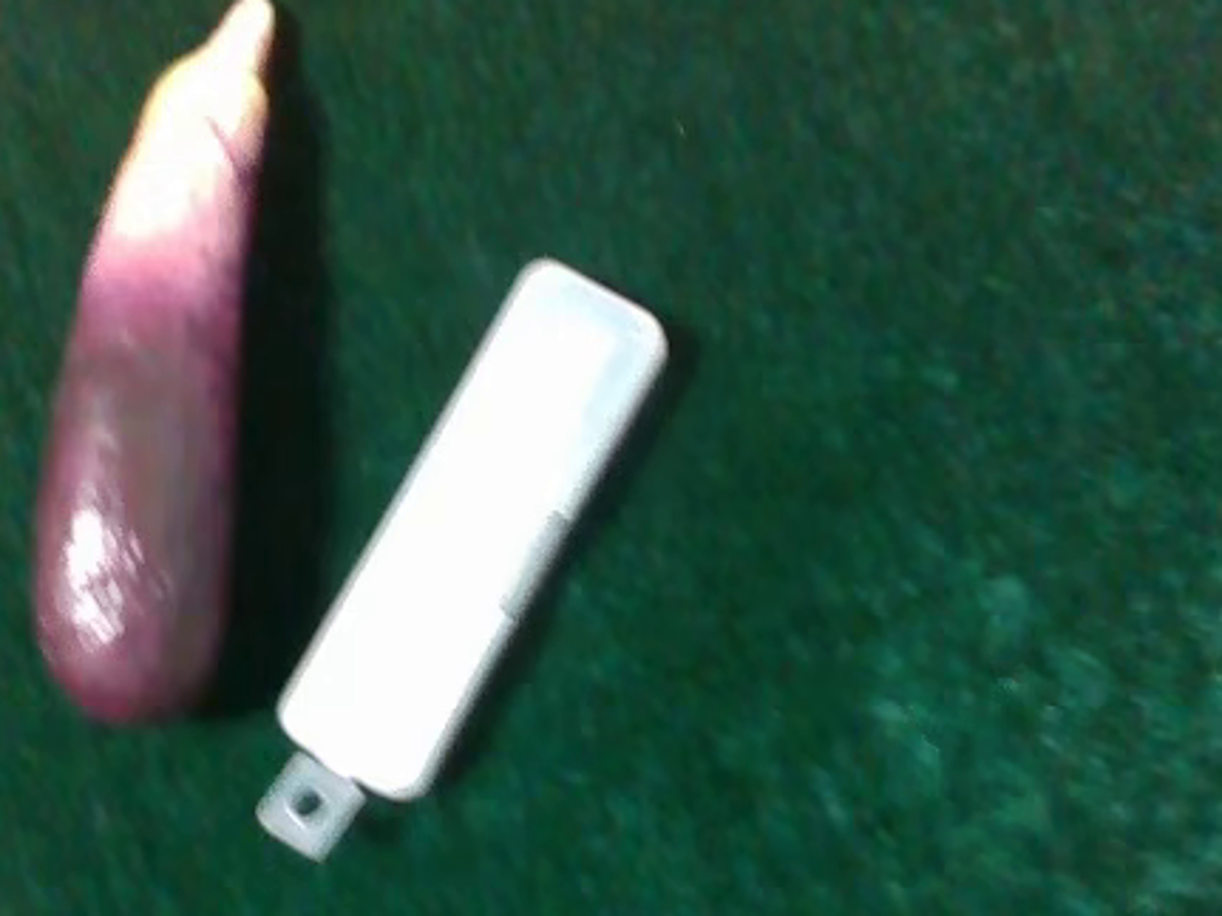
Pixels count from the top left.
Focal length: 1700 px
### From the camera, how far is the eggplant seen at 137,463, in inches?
Estimated at 15.0 in.

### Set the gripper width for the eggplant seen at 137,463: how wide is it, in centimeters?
3.9 cm or so.

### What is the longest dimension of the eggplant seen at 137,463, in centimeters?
Around 15.8 cm long.

